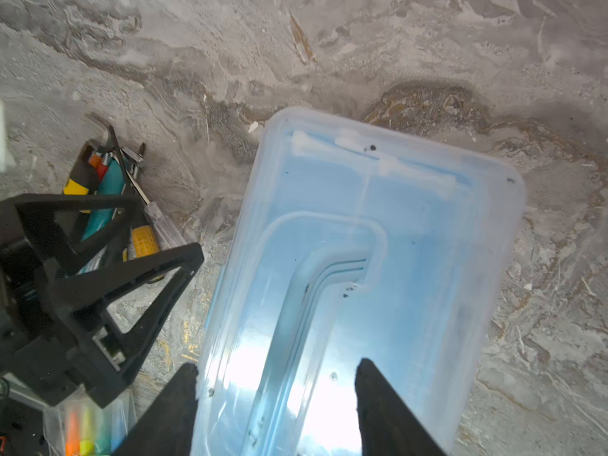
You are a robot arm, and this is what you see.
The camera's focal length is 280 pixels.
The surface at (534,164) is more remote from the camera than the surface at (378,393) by 190 millimeters.
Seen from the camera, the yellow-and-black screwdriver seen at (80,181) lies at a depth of 257 millimeters.
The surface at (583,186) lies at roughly 269 millimeters from the camera.
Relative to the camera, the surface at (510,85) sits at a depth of 272 millimeters.
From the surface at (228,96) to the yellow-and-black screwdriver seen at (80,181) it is 174 millimeters.
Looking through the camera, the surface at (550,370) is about 270 millimeters away.
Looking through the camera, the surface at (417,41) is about 275 millimeters away.
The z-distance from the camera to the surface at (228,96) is 281 millimeters.
